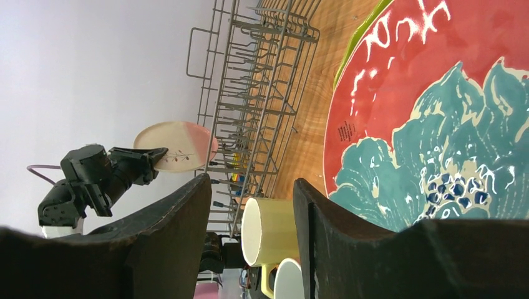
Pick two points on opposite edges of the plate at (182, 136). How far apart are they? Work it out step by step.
Real size ≈ 21.0 cm
Opposite edges: (133, 147), (218, 147)
Size in the image = 218 - 133 = 85 px
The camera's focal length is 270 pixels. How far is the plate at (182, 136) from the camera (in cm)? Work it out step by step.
Depth = focal length * real size / size in the image = 270 * 21.0 / 85 = 66.7 cm
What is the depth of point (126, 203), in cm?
88.6
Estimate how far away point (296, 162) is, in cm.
48.8
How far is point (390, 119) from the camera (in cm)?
21.8
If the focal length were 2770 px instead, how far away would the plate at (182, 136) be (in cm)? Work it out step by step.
Depth = focal length * real size / size in the image = 2770 * 21.0 / 85 = 684.4 cm
